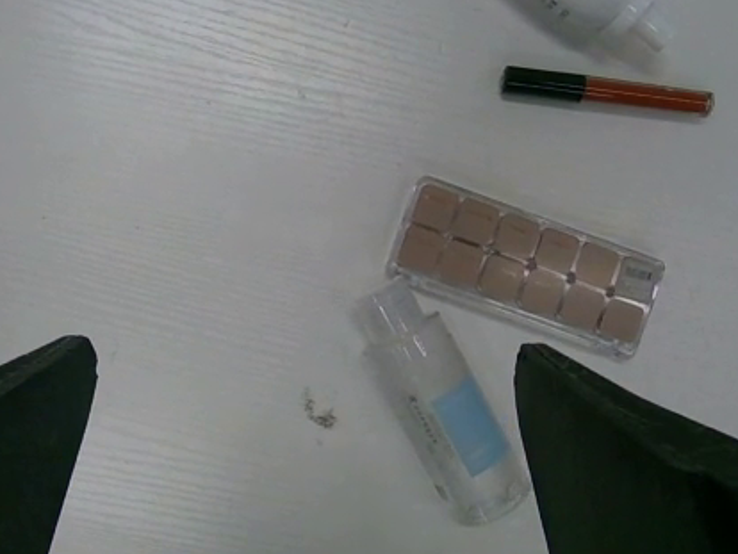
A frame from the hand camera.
Operator: To get farther from the brown palette, which way should the gripper slide sideways in the camera's view, left or right?
Robot: left
Operator: With the camera's rightward direction counted as positive, is the sideways correction the gripper needs to line up with the brown palette positive or negative?
Robot: positive
